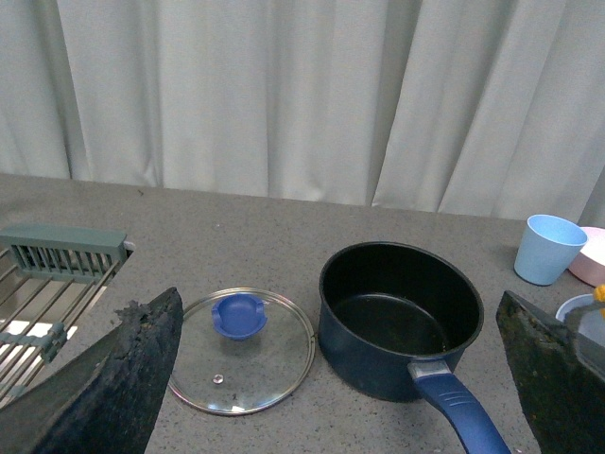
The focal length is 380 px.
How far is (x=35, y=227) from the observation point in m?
0.598

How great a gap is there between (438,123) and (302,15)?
0.275 meters

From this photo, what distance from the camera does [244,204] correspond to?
2.275ft

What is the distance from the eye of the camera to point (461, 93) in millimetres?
600

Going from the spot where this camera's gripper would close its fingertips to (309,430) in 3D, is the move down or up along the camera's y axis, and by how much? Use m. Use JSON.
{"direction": "down", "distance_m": 0.166}

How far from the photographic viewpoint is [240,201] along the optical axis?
0.699 m

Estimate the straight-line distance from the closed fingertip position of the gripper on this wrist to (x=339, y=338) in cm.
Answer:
27.4

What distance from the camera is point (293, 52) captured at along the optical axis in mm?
581

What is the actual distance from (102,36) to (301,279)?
18.94 inches

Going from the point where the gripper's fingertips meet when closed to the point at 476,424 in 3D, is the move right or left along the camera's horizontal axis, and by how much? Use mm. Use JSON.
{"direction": "right", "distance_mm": 114}

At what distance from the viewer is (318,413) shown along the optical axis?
36.5 cm

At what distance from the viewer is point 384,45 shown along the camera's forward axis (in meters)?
0.564

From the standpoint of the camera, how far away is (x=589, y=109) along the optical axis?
0.589 metres

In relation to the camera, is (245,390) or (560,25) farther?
(560,25)

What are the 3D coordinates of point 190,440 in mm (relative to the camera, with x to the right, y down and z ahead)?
(-100, 185, 336)

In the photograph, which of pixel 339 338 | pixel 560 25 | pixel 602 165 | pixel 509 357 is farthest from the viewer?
pixel 602 165

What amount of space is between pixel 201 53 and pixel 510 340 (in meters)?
0.616

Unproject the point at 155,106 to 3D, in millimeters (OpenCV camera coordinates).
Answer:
(-254, -219, 649)

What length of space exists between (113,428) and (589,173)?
80.4 cm

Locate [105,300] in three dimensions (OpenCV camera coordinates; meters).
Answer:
(-0.251, 0.085, 0.478)

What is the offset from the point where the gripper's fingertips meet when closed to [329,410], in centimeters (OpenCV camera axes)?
(1.6, 15.6, 26.7)

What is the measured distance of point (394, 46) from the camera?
56.9 centimetres

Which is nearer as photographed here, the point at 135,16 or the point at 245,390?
the point at 245,390

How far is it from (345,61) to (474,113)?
229 millimetres

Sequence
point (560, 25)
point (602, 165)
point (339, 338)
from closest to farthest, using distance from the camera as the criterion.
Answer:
1. point (339, 338)
2. point (560, 25)
3. point (602, 165)

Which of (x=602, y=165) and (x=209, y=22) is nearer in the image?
(x=209, y=22)

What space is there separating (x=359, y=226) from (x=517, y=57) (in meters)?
0.343
